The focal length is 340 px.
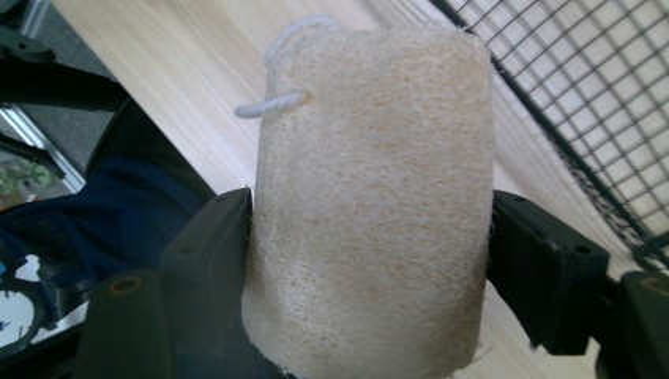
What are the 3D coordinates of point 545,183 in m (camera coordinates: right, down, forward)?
(0.135, -0.003, 0.218)

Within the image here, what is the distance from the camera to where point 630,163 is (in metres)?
0.202

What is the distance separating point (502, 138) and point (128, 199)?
1.190 feet

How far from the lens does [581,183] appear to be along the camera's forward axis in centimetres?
21.2

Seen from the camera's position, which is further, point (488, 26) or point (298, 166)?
point (488, 26)

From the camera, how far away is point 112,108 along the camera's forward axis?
0.536m

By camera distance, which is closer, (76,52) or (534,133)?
(534,133)

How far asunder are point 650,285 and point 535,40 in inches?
7.33

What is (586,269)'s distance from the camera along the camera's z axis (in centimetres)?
6.3

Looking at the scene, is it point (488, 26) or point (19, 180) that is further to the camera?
point (19, 180)

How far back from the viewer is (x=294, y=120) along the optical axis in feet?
0.214

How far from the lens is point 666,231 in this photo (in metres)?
0.205

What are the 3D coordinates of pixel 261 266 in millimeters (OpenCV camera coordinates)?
(-15, 16, 71)

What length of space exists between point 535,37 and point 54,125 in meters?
1.548

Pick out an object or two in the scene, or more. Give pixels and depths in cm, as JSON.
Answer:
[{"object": "loofah", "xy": [371, 182], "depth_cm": 6.0}]

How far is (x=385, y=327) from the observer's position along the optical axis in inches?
2.49

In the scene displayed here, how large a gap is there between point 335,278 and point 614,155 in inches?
8.74

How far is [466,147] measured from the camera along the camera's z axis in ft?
0.198
